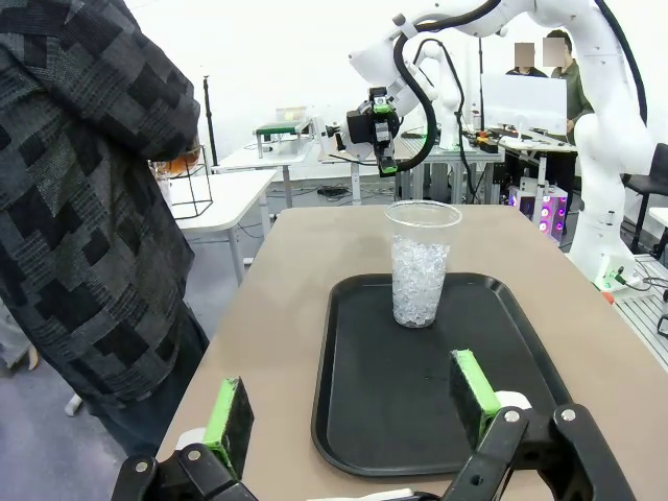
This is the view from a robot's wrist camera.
Point to the cup.
=> (420,264)
